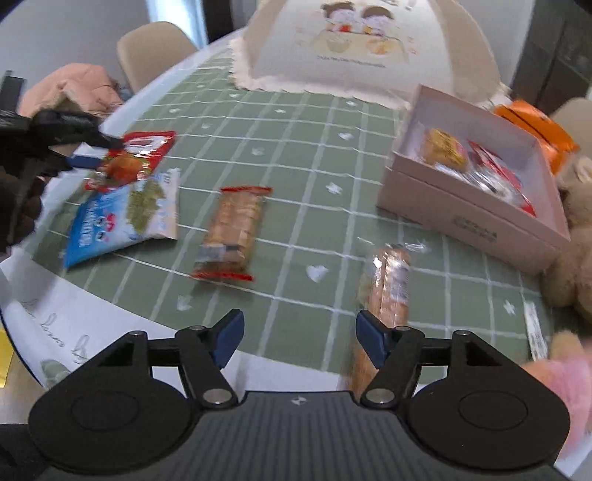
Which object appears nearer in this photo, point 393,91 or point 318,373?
point 318,373

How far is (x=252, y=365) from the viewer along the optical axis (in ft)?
0.539

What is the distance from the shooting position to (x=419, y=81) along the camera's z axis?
363 millimetres

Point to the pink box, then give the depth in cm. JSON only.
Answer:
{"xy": [463, 211], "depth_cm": 20.9}

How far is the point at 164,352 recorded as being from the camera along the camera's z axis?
77 millimetres

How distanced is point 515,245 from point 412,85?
1.037 feet

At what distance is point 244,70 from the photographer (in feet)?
1.532

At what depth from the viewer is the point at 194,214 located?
0.239 m

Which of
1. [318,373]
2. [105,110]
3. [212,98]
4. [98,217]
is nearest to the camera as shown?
[318,373]

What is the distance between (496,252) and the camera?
21.6 centimetres

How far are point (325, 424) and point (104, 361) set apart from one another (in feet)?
0.215

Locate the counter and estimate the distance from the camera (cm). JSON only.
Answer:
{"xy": [296, 148], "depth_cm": 30.4}

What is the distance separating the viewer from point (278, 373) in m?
0.162

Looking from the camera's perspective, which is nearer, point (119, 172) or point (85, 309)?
point (85, 309)

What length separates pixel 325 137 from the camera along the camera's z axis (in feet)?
1.052

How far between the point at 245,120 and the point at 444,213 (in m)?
0.277

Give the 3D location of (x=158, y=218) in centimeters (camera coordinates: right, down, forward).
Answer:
(-13.1, -2.8, 23.2)

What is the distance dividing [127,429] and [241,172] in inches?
10.38

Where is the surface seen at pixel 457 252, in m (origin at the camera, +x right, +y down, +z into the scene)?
(0.144, 0.004, 0.222)
